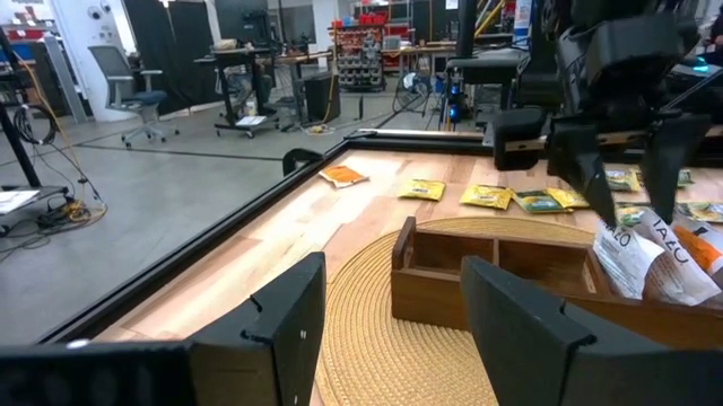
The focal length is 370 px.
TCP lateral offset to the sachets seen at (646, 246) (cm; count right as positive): 19
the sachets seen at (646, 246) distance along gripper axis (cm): 14
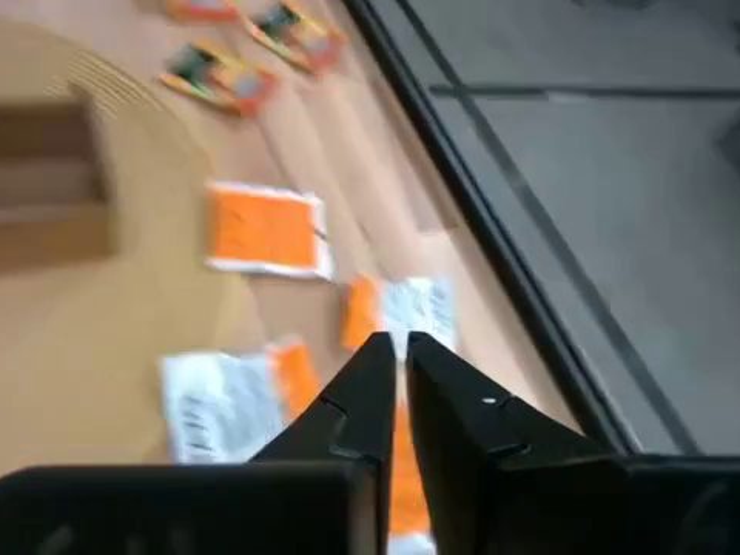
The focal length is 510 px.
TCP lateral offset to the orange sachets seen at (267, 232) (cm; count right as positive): -8
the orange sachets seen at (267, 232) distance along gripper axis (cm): 23
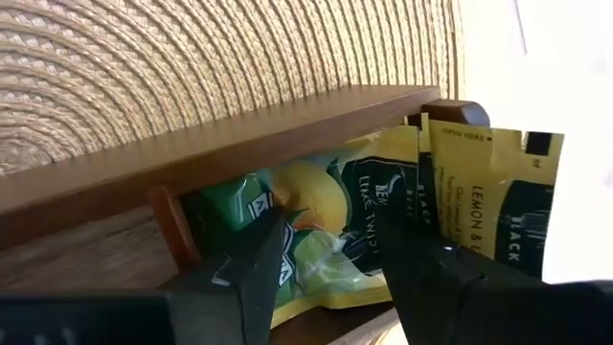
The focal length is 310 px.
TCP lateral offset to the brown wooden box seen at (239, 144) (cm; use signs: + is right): -3
